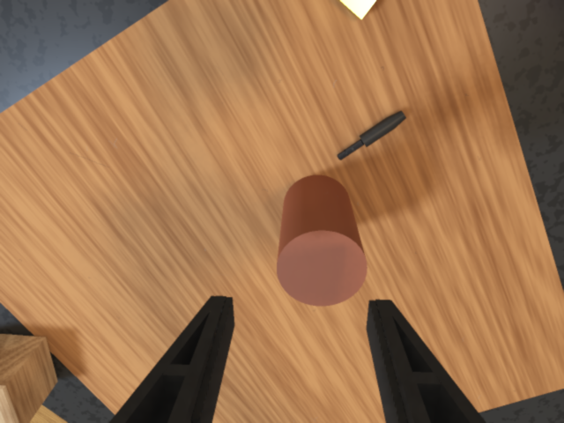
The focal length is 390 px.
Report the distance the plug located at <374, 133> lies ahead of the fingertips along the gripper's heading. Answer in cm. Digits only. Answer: 9
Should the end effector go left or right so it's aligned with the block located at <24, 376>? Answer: left
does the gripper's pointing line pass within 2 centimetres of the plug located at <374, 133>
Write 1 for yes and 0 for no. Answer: 0
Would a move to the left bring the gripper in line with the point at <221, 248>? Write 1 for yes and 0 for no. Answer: 1
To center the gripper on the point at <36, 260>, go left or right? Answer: left
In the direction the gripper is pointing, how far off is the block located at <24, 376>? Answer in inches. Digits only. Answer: 3
